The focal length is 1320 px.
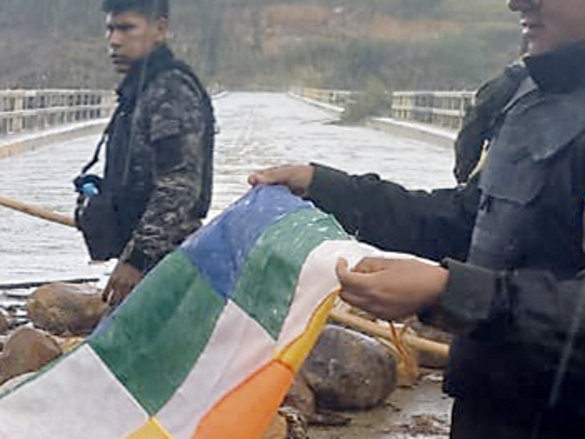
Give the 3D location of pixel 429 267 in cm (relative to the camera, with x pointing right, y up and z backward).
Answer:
(23, -9, -243)

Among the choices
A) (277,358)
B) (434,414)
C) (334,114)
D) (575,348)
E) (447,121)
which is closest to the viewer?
(575,348)

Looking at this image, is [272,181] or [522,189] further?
[272,181]

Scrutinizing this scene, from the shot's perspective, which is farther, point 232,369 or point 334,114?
point 334,114

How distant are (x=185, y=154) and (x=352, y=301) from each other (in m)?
2.76

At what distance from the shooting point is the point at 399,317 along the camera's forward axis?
2.49m

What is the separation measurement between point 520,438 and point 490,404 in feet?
0.33

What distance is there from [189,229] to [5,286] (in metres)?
5.09

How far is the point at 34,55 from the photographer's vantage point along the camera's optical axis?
214 ft

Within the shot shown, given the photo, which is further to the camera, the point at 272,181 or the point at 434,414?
the point at 434,414

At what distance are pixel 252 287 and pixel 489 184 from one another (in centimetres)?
67

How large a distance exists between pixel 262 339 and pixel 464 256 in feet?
1.72

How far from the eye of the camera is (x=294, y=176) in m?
3.27

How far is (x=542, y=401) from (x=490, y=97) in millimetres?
2435

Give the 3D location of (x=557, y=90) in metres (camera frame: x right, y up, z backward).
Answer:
(0.50, 0.24, -2.75)

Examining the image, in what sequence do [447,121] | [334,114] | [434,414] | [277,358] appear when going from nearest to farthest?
[277,358], [434,414], [447,121], [334,114]

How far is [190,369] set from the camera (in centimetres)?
333

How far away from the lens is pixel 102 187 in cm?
545

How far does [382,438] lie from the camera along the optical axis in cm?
706

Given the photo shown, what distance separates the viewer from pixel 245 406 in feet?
10.5

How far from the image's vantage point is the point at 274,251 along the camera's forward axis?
318 cm

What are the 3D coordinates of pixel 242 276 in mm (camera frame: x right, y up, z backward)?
(-123, -138, -3262)

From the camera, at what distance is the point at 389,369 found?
7564 mm
